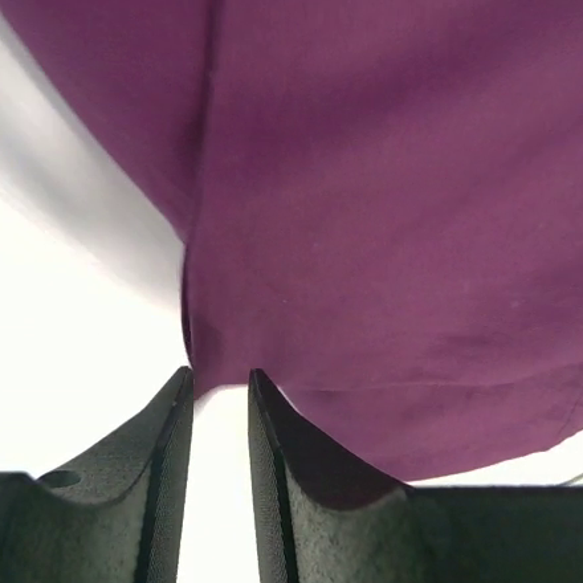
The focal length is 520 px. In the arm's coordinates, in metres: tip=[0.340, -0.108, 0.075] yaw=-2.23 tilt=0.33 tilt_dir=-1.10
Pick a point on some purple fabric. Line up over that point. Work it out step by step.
Purple fabric: at (392, 172)
Going straight down, the gripper lands at: (209, 331)
Error right in the image ≈ 0.053 m
Error up in the image ≈ 0.051 m
Image right, in the arm's axes = (cos(yaw), sin(yaw)) = (cos(-2.23), sin(-2.23)) = (-0.612, -0.790)
Image up, in the arm's axes = (-sin(yaw), cos(yaw)) = (0.790, -0.612)
Move = error right · image right + error up · image up = 0.053 · (-0.612, -0.790) + 0.051 · (0.790, -0.612) = (0.008, -0.073) m
Goal = tip + move = (0.340, -0.108) + (0.008, -0.073) = (0.348, -0.181) m
Length of the move = √(0.008² + (-0.073)²) = 0.073 m
Lined up before moving (within 0.02 m)? 0.073 ≥ 0.02, so no
